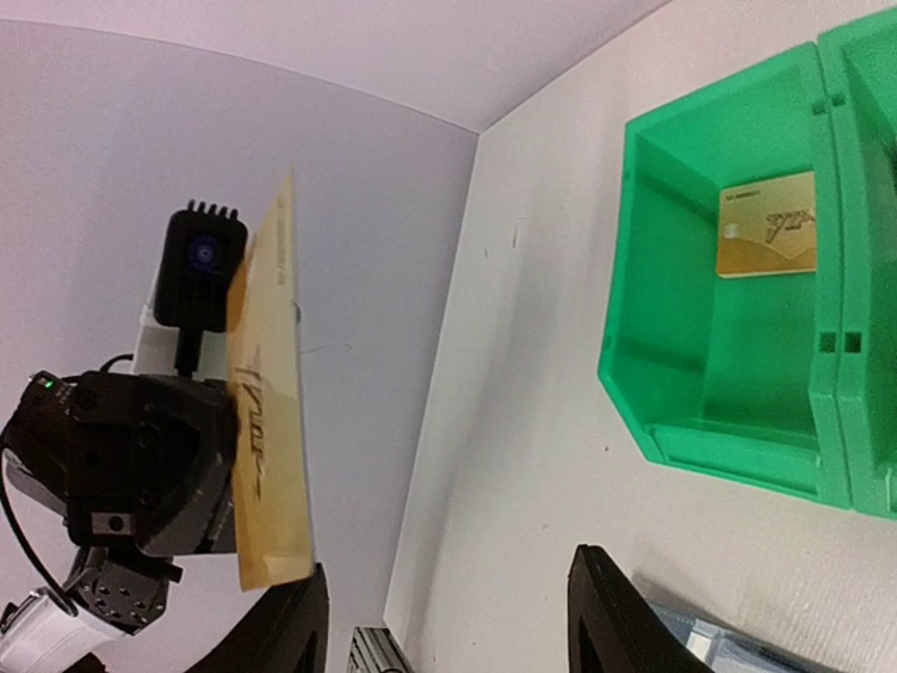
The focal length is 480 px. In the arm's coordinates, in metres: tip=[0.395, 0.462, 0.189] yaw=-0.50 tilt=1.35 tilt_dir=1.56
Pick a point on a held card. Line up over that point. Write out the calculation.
Held card: pixel (264, 422)
Going straight down, the gripper lands at: (809, 540)
Error right in the image ≈ 0.009 m (measured parallel to the ground, though from here the point appears left of the landing spot)
Error up in the image ≈ 0.027 m
Image right, in the arm's axes = (cos(yaw), sin(yaw)) = (cos(-0.50), sin(-0.50)) = (0.878, -0.479)
Image up, in the arm's axes = (-sin(yaw), cos(yaw)) = (0.479, 0.878)
Move = error right * image right + error up * image up = 0.009 * (0.878, -0.479) + 0.027 * (0.479, 0.878) = (0.021, 0.019) m
New position = tip + move = (0.395, 0.462) + (0.021, 0.019) = (0.416, 0.481) m
Length of the move = sqrt(0.021^2 + 0.019^2) = 0.028 m
Lined up before the move (within 0.02 m)? 0.028 >= 0.02, so no
